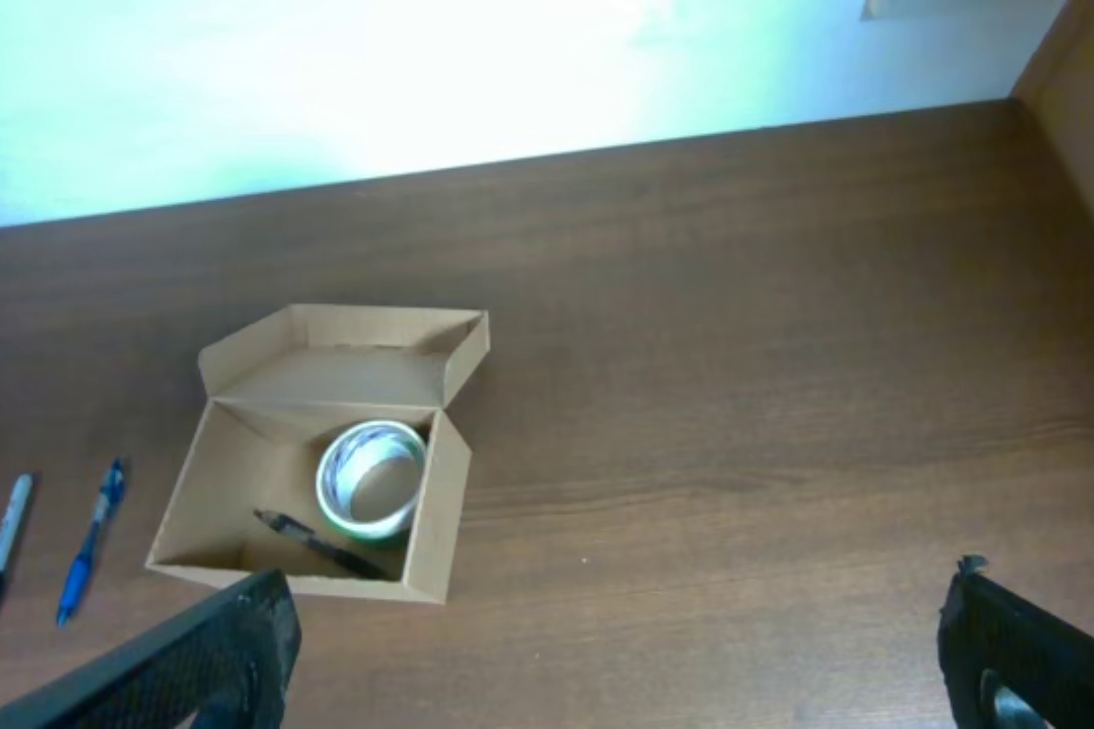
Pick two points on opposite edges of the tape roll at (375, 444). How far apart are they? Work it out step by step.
Actual size ≈ 9.3 cm
Edge pixels: (370, 422), (370, 539)
Apparent size = 539 - 422 = 117 px
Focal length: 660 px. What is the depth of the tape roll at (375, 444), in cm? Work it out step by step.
Depth = focal length × actual size / apparent size = 660 × 9.3 / 117 = 52.5 cm
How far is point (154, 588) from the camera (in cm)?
55.1
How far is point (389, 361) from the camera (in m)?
0.61
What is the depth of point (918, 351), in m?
0.63
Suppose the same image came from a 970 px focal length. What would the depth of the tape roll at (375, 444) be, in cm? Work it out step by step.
Depth = focal length × actual size / apparent size = 970 × 9.3 / 117 = 77.1 cm
